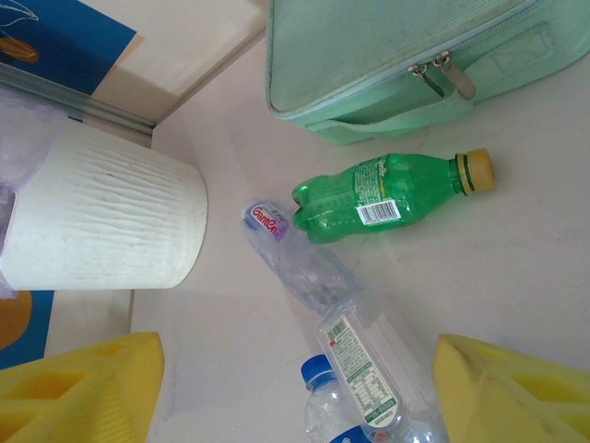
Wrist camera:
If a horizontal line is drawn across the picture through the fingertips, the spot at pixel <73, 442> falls below it.
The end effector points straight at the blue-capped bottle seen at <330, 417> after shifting 1.1 inches to the right and 7.9 inches down.
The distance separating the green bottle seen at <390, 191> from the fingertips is 7.8 inches.
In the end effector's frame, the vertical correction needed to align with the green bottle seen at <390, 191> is 1.1 inches down.
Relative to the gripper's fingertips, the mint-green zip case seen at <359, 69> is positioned 1.8 inches to the right, 2.1 inches up and 8.7 inches forward.
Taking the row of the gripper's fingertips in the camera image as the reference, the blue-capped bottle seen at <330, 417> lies below it.
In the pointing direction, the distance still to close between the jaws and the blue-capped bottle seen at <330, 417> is 4.8 inches.
